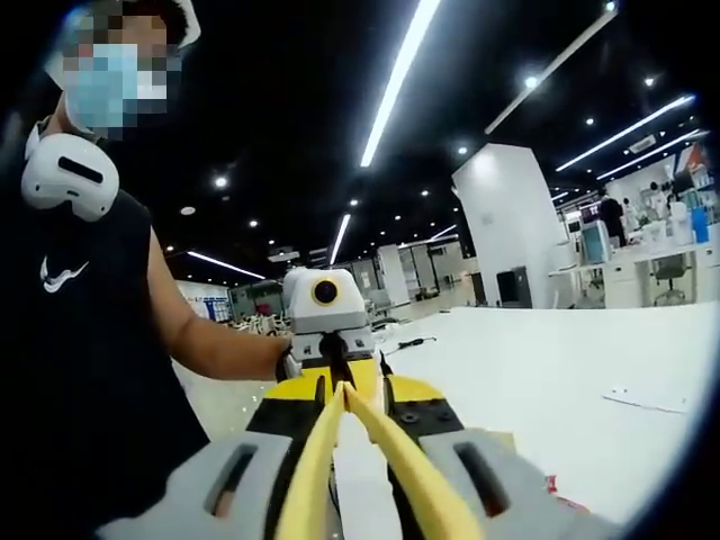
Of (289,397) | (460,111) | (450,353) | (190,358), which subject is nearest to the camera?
(289,397)

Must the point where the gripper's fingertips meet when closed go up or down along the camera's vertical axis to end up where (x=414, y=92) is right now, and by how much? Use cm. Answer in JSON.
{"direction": "up", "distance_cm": 186.1}

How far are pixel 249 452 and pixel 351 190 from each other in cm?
384.5

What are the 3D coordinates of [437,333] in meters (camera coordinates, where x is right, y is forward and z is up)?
(0.478, 1.313, -0.357)

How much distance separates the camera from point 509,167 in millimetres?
2442

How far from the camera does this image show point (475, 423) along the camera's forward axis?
0.42 metres

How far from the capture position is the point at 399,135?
8.244 feet

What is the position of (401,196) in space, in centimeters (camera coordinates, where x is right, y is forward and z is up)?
(82.1, 412.4, 140.2)

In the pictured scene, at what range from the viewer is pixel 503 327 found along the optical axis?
1.00 m

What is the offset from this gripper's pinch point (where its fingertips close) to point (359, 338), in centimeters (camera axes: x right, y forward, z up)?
(-0.8, 9.3, -0.7)

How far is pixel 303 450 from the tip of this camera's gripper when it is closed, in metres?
0.08

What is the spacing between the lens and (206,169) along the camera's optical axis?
2.29 metres

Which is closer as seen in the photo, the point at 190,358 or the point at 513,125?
the point at 190,358

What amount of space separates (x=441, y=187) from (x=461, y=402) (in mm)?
4131

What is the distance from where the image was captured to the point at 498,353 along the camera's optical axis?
0.74 m

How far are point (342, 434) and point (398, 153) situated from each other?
10.408 feet

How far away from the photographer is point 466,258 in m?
3.62

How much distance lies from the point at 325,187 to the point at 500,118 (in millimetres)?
2691

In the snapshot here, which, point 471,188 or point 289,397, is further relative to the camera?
point 471,188

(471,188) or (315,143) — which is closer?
(315,143)

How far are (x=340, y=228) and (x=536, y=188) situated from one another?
3835 millimetres

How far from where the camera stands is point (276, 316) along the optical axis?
20.882 feet

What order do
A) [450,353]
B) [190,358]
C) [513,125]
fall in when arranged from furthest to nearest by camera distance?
1. [513,125]
2. [450,353]
3. [190,358]

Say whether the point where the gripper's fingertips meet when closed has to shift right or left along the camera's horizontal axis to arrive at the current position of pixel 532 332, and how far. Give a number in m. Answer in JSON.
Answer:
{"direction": "right", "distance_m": 0.754}

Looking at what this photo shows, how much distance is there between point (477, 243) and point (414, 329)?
2321 millimetres

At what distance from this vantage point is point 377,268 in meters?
6.04

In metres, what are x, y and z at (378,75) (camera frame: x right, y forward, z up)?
(0.202, 1.577, 1.769)
